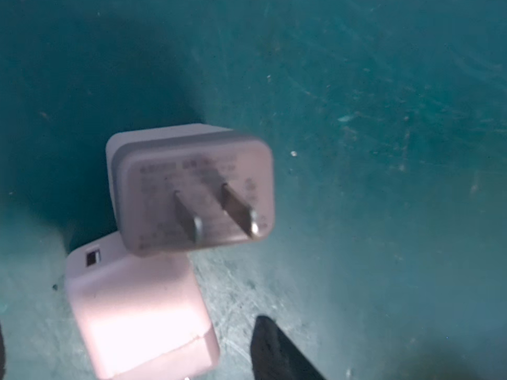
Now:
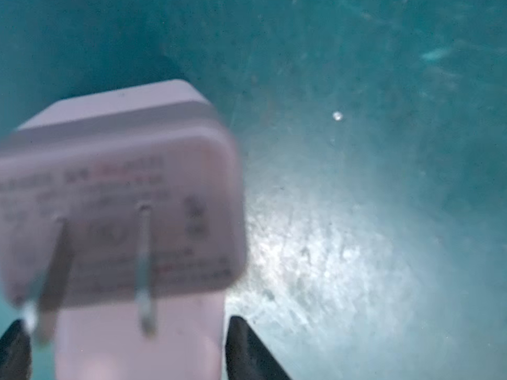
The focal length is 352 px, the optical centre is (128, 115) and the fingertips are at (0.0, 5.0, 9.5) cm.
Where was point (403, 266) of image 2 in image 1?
[329, 261]
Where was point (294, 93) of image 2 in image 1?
[269, 137]
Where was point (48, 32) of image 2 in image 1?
[114, 85]
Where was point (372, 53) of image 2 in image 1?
[312, 115]
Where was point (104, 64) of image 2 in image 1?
[150, 109]
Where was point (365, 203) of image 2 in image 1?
[310, 213]
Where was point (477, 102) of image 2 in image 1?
[368, 149]
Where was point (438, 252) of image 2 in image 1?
[351, 248]
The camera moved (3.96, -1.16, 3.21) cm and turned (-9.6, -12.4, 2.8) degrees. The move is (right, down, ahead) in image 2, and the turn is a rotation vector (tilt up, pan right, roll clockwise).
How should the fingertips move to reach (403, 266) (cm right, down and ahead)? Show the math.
Same point in image 1: (329, 261)
Lens distortion: small
Without the rotation = (329, 261) rotated by (9.6, 12.4, -2.8) degrees = (437, 201)
Shift in y = 201 - 266 = -65 px
Pixels from centre = 201 - 115 = 86 px
Depth = (focal length * move down - pixels from centre * move ahead) / shift = (352 * (-1.16) - 86 * 3.21) / (-65) = (-408.32 - 276.06) / (-65) = -684.38 / (-65) = 10.5 cm
Right of the camera ~ 8.2 cm
Down from the camera ~ 4.2 cm
From the fingertips = (right, down, depth) - fingertips = (8.2, 4.2, 10.5) - (0.0, 5.0, 9.5) = (8.2, -0.8, 1.0) cm
Between the fingers? no
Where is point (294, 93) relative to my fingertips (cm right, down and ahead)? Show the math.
Same point in image 1: (269, 137)
Lens distortion: small
Without the rotation = (269, 137) rotated by (9.6, 12.4, -2.8) degrees = (368, 67)
Shift in x = 368 - 294 = 74 px
Pixels from centre = 368 - 128 = 240 px
Depth = (focal length * move right - pixels from centre * move ahead) / shift = (352 * 3.96 - 240 * 3.21) / 74 = (1393.92 - 770.4) / 74 = 623.52 / 74 = 8.4 cm
Right of the camera = (x - centre x) * depth / focal length = (294 - 128) * 8.4 / 352 = 4.0 cm
Down from the camera = (y - centre y) * depth / focal length = (93 - 115) * 8.4 / 352 = -0.5 cm
From the fingertips = (right, down, depth) - fingertips = (4.0, -0.5, 8.4) - (0.0, 5.0, 9.5) = (4.0, -5.5, -1.1) cm
Between the fingers? no
